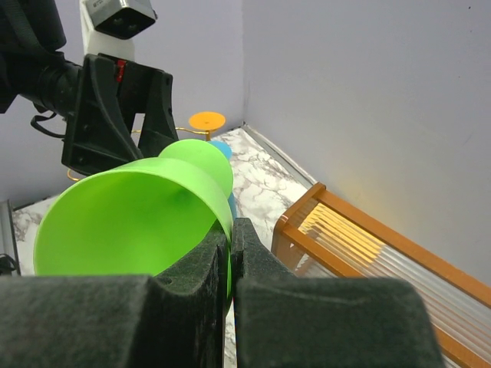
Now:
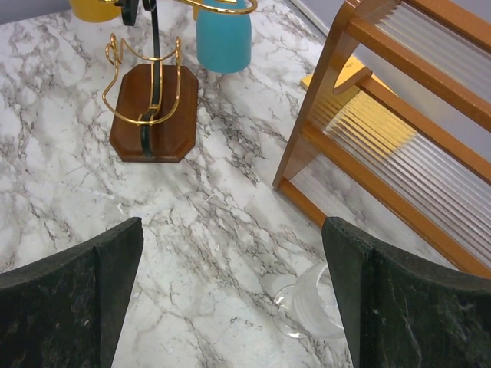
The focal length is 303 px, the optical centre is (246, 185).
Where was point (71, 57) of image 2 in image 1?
hidden
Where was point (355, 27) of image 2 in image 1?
[286, 234]
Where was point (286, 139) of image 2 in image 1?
hidden
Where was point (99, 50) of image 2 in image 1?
hidden
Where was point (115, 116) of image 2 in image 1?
hidden
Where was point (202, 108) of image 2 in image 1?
hidden
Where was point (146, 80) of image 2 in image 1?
hidden
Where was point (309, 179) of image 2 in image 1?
hidden
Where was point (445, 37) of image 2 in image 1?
[348, 224]
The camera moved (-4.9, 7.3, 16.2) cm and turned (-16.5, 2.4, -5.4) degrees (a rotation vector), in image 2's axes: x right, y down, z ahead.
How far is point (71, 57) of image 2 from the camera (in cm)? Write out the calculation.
Match in image 1: hidden, so can't triangulate
Depth by eye ≈ 57.5 cm
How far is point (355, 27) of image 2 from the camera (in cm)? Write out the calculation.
Match in image 1: (286, 234)
Lens distortion: small
With the camera's turn undone = (286, 234) rotated by (16.5, -2.4, 5.4) degrees = (272, 149)
Disparity in y = 149 - 27 = 122 px
Pixels from centre = 149 - 185 = -36 px
Depth = (focal length × move down - pixels from centre × move ahead) / disparity = (303 × 7.3 - (-36) × 16.2) / 122 = (2211.9 - (-583.2)) / 122 = 2795.1 / 122 = 22.9 cm
